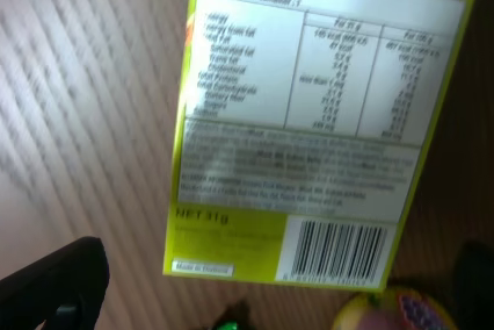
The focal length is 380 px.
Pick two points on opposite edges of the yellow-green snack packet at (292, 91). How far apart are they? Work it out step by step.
Physical span: about 7.7 cm
Edge pixels: (181, 81), (440, 106)
Span in pixels = sqrt((440 - 181)^2 + (106 - 81)^2) = 260 px
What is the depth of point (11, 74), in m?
0.127
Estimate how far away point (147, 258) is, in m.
0.153
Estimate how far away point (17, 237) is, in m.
0.146
